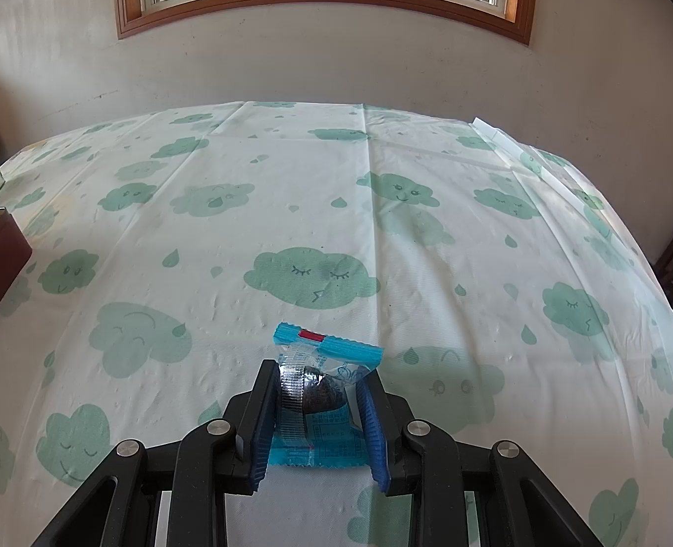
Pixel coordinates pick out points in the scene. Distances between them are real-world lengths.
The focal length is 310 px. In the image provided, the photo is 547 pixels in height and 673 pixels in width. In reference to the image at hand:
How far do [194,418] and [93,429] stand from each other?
2.20 inches

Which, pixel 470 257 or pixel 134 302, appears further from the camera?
pixel 470 257

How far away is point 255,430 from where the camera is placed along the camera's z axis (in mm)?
73

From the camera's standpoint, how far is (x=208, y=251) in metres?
0.179

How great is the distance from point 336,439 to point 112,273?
0.172 meters

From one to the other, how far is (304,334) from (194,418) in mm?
61

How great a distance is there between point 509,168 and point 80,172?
0.530 m

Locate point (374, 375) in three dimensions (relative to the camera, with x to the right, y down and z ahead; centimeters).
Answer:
(1.4, 3.6, 10.5)

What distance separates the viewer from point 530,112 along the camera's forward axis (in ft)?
2.861

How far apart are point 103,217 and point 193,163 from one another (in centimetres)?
10.3

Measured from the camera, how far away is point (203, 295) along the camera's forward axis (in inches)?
6.12

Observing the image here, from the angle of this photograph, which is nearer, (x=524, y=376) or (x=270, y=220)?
(x=524, y=376)

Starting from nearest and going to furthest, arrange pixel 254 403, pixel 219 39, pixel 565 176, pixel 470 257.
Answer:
pixel 254 403 < pixel 470 257 < pixel 565 176 < pixel 219 39

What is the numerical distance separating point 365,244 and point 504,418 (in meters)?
0.130

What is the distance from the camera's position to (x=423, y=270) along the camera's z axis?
180 millimetres

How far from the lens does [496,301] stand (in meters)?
0.167

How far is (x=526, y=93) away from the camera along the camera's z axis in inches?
32.54

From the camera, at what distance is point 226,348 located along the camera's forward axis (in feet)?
0.443

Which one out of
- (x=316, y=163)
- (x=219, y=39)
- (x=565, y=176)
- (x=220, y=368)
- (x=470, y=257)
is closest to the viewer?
(x=220, y=368)

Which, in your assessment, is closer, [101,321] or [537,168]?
[101,321]

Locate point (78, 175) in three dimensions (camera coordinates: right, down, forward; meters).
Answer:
(-0.317, -0.130, 0.264)

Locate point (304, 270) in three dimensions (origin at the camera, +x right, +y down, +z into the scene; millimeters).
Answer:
(-18, -2, 173)

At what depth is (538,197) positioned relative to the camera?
0.271 m
